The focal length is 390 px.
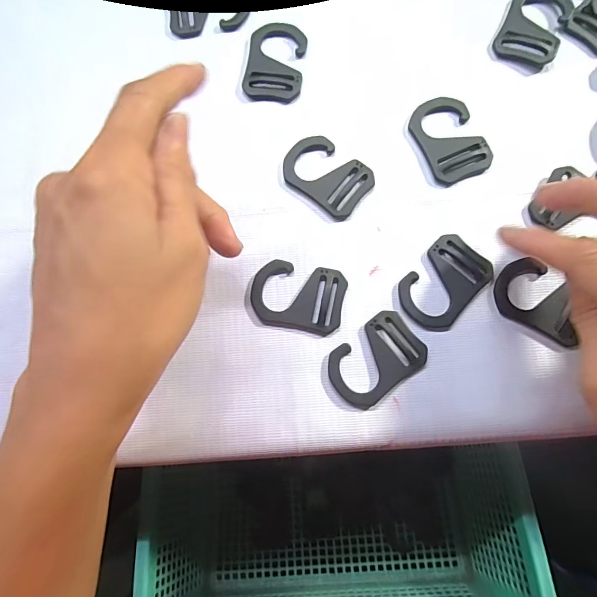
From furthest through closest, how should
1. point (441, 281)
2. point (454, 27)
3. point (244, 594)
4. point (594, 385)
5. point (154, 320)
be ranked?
1. point (244, 594)
2. point (454, 27)
3. point (441, 281)
4. point (594, 385)
5. point (154, 320)

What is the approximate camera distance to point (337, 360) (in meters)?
0.21

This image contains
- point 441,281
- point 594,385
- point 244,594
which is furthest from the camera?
point 244,594

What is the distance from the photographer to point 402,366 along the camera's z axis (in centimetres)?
20.4

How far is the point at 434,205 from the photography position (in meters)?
0.22

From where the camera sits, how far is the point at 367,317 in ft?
0.69

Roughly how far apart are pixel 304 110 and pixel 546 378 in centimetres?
19.7

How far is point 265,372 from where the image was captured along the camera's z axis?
0.21 m

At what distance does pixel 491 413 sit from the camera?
20.1cm

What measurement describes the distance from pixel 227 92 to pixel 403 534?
1.328 ft

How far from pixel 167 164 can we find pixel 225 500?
35.5 centimetres

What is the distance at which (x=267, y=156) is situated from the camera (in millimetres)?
229

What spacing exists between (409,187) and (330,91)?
0.08 metres

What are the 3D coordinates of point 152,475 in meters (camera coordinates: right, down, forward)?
(-0.120, 0.147, 0.326)

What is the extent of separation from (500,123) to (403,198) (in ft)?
0.23

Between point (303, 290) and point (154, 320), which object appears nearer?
point (154, 320)

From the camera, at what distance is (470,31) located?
23.8 cm

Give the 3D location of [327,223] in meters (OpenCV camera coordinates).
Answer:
(0.016, -0.042, 0.220)

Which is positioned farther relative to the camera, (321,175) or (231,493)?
(231,493)

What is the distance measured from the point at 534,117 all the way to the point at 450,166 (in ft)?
0.20

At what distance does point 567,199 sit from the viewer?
0.576ft

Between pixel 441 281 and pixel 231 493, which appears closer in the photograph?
pixel 441 281

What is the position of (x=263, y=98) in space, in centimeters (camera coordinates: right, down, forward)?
(-2.1, -12.0, 23.6)
